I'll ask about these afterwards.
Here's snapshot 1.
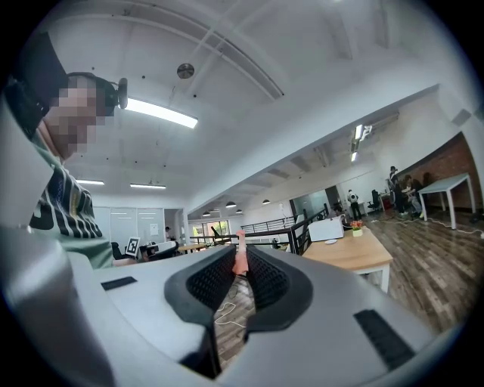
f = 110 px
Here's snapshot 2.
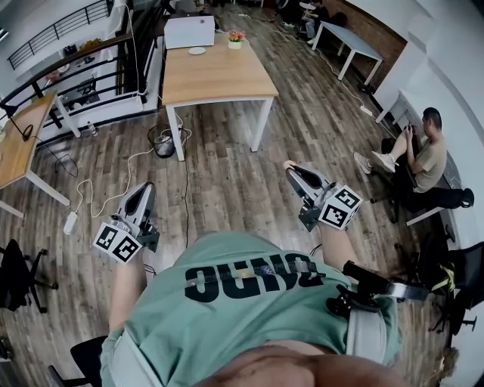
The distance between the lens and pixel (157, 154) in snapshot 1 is 10.4 ft.
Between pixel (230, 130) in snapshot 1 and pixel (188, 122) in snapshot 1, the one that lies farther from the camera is pixel (230, 130) in snapshot 1.
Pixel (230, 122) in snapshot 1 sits 8.7 ft from the camera.
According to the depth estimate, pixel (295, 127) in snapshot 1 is 5.5 ft from the camera.
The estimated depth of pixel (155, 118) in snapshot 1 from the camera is 6.5 ft.
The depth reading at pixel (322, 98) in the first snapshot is 4.3 ft.
